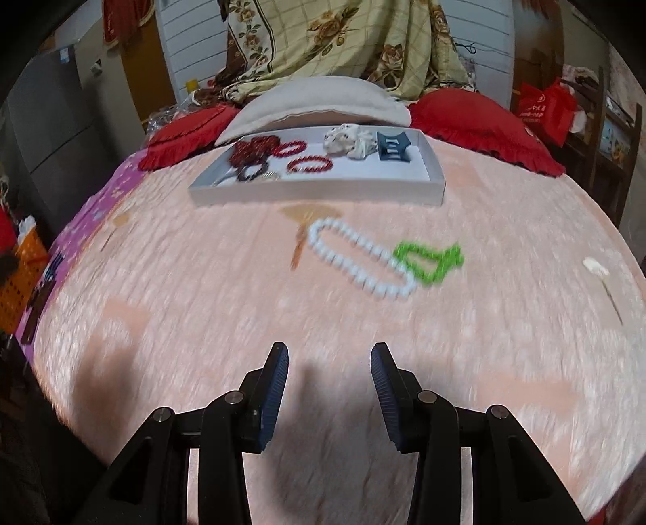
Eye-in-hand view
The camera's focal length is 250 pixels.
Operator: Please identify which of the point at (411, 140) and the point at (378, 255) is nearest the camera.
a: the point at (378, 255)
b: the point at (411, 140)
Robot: a
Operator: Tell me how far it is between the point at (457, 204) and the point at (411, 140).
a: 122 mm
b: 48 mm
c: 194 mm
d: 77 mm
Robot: c
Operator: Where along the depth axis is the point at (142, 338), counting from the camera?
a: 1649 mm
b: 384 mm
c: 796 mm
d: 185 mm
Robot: d
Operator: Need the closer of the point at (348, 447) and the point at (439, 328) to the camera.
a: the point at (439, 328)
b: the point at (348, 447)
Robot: b
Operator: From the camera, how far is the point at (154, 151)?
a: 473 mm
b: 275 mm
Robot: a
